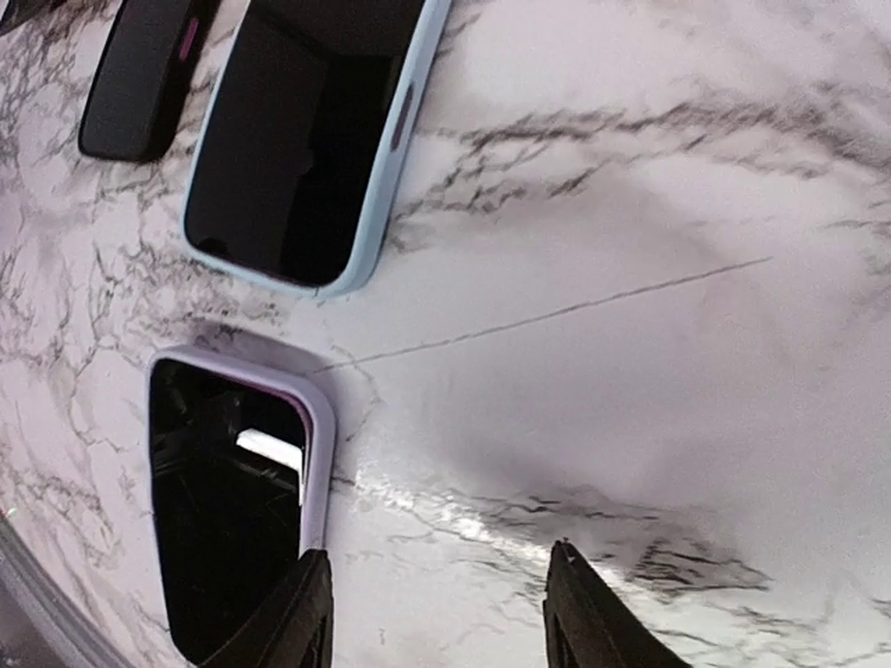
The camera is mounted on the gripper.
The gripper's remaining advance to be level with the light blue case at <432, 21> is 0.076 m.
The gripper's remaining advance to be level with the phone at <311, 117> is 0.077 m.
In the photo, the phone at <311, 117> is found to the left of the gripper.
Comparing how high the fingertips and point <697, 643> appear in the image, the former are higher.
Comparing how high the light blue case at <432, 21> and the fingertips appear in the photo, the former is higher.
